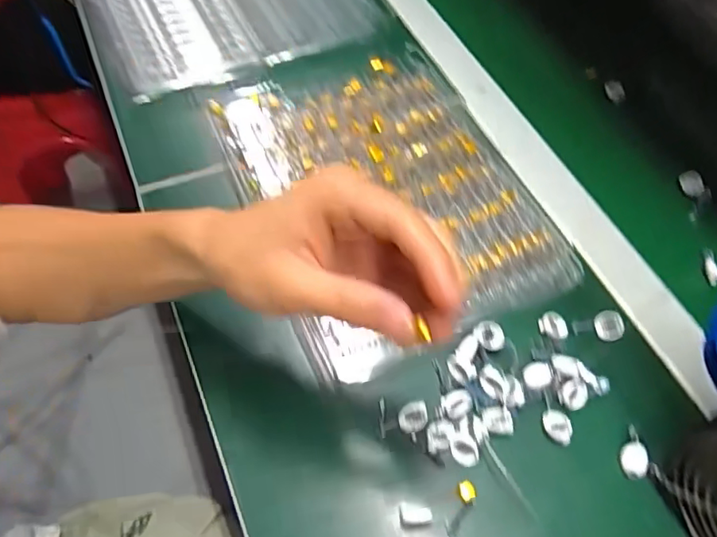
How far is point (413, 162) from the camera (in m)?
0.421
